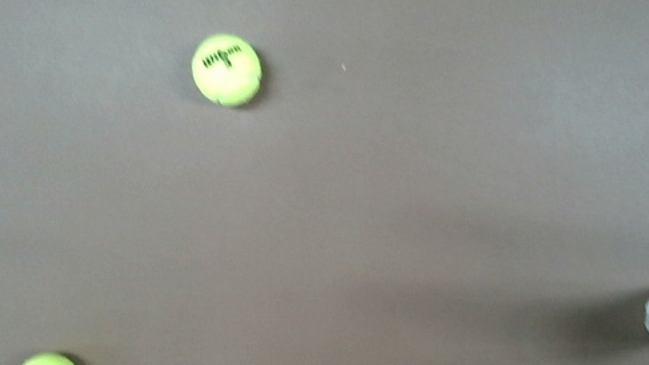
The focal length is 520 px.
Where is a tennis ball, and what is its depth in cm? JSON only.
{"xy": [224, 64], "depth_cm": 49.9}
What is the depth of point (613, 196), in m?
0.591
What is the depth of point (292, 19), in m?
0.549
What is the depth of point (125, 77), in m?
0.560
